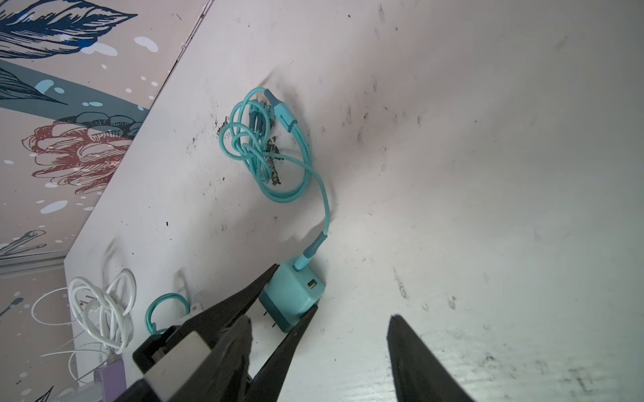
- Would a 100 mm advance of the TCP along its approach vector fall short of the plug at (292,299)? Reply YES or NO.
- NO
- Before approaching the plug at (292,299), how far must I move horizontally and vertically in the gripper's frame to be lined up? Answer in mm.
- It's 21 mm left and 64 mm down in the gripper's frame.
